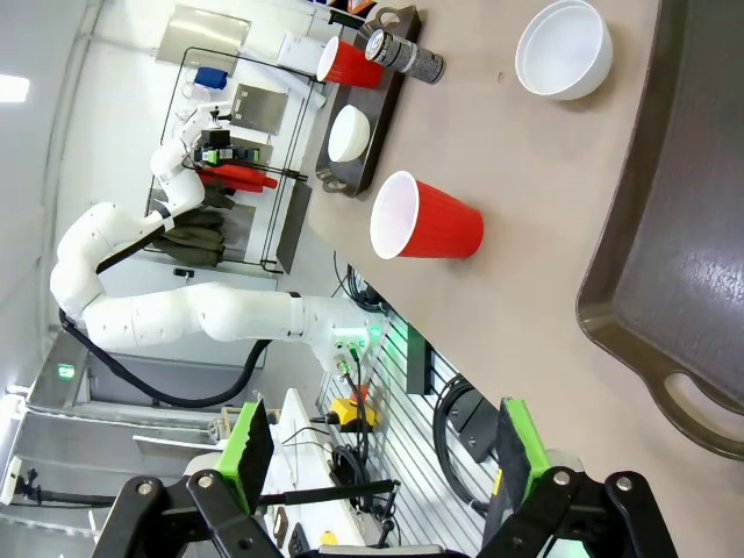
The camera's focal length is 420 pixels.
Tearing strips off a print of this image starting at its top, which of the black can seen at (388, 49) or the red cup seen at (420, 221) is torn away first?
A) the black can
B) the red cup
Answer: A)
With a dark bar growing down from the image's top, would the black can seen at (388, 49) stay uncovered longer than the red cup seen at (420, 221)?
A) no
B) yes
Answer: A)
